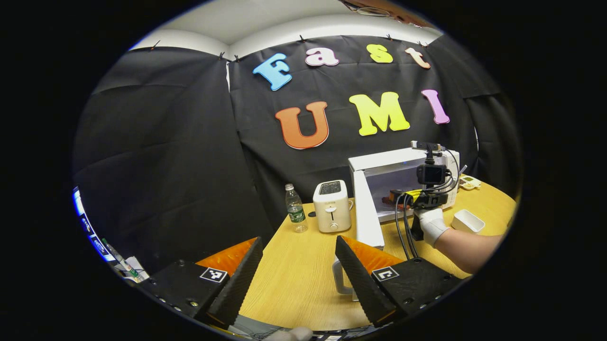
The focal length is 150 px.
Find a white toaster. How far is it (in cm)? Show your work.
Position in the image: (332, 206)
Endpoints: (314, 209), (348, 204)
Size in the image = sqrt((348 - 314)^2 + (209 - 204)^2) = 34 px
True size: about 11.0 cm
Depth = focal length * true size / size in the image = 150 * 11.0 / 34 = 48.5 cm
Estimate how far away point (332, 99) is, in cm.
77.5
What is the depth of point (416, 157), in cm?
38.7
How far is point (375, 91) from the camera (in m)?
0.725
